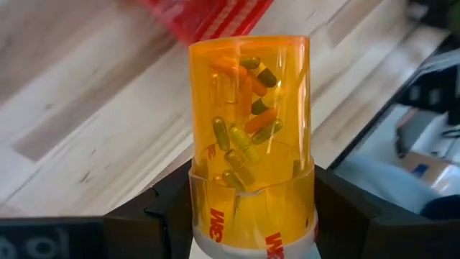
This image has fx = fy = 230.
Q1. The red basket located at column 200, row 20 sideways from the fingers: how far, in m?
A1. 0.032 metres left

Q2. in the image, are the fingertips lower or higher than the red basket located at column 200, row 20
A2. lower

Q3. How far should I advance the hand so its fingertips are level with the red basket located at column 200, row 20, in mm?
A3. 82 millimetres

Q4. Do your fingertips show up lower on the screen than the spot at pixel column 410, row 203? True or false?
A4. false

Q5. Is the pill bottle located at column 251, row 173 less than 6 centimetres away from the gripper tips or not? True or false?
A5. true

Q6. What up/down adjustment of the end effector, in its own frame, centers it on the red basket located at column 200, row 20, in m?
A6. 0.073 metres up

